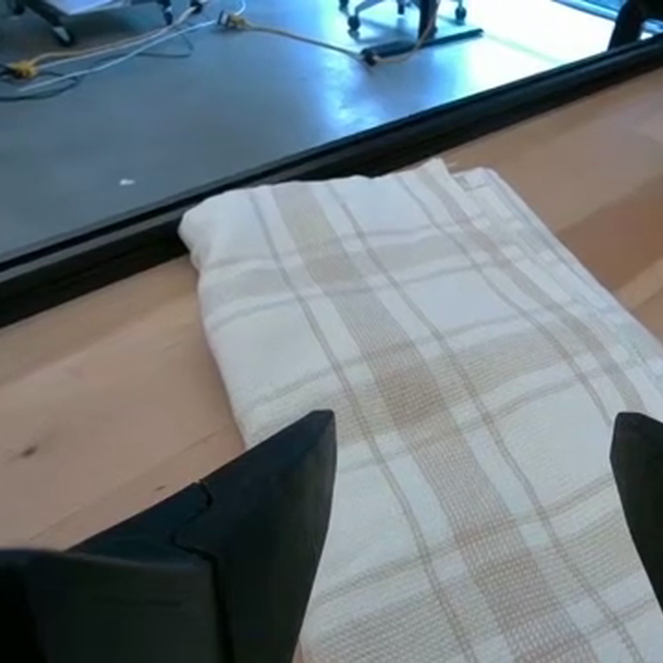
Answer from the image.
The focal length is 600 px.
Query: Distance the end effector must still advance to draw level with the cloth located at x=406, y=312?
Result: Something like 140 millimetres.
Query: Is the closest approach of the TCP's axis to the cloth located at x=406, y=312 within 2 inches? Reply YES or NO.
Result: YES
